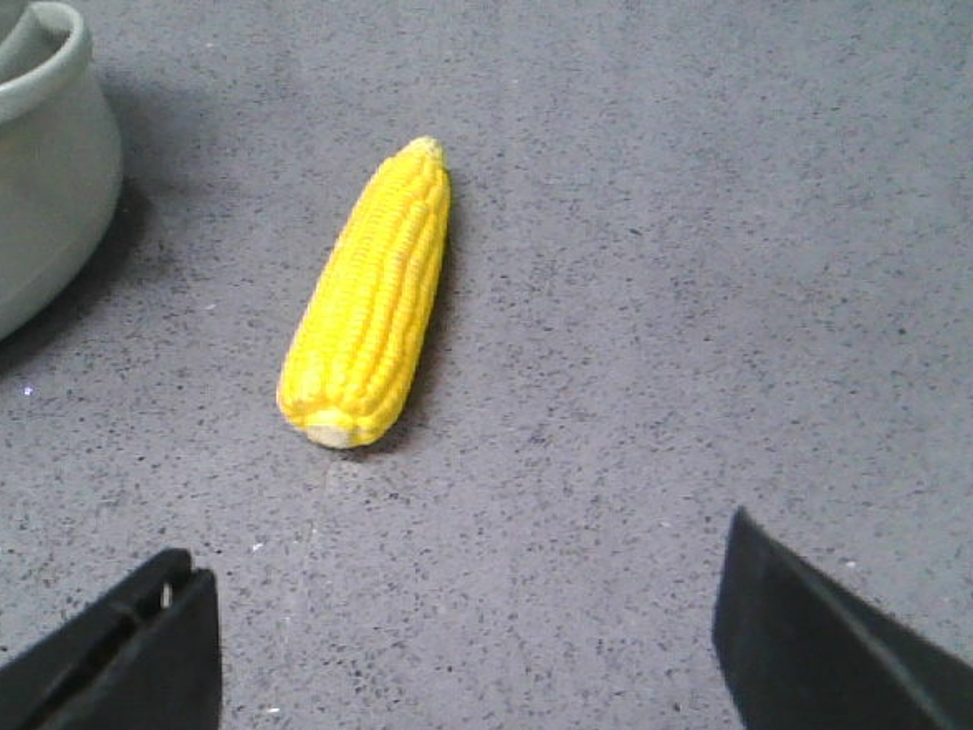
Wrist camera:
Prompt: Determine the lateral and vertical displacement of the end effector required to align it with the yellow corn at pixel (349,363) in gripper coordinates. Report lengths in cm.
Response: It's 4.1 centimeters to the left and 3.3 centimeters down in the gripper's frame.

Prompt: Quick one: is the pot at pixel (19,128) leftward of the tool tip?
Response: Yes

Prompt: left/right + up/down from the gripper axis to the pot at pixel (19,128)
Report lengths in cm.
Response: To line the gripper up with the pot at pixel (19,128) in its own frame, it should move 17.6 centimeters to the left and 4.9 centimeters up.

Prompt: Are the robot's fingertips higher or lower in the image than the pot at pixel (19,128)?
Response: The robot's fingertips are lower in the image.

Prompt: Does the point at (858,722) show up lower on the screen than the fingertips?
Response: Yes.

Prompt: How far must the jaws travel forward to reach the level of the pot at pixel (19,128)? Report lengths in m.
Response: About 0.245 meters along the axis.

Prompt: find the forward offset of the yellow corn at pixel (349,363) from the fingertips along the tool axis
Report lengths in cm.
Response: 19.6 centimeters from the fingertips.

